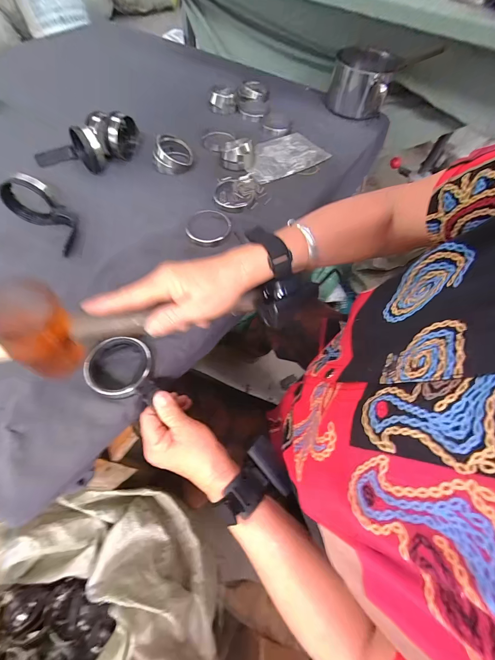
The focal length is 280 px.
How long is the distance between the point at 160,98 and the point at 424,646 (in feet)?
4.16

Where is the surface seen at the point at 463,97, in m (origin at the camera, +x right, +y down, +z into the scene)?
(0.487, -0.525, 0.641)

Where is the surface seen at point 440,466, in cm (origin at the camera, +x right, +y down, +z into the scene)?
(10.8, 7.6, 15.9)

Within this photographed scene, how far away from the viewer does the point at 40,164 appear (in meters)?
0.52

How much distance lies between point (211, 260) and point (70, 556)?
544 millimetres

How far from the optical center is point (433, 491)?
6.28 inches

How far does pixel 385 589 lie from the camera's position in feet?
0.56

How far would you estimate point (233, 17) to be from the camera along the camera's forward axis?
28.49 inches

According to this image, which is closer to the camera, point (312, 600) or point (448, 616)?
point (448, 616)

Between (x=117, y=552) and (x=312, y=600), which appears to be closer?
(x=312, y=600)

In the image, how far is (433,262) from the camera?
23.3 centimetres

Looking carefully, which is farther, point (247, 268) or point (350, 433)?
point (247, 268)

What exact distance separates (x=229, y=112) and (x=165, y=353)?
59.4 centimetres

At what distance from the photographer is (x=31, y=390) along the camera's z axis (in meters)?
0.32

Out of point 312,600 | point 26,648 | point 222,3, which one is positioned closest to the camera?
point 312,600

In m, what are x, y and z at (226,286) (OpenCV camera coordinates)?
(-0.021, -0.042, 0.275)

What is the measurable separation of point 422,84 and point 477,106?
19.5 centimetres

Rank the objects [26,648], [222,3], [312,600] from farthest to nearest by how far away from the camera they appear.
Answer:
1. [222,3]
2. [26,648]
3. [312,600]

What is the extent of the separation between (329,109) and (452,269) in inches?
25.31

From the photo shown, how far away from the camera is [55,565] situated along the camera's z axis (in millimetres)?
468

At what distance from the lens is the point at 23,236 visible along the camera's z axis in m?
0.43

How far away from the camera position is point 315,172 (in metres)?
0.56

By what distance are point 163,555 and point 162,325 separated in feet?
1.40
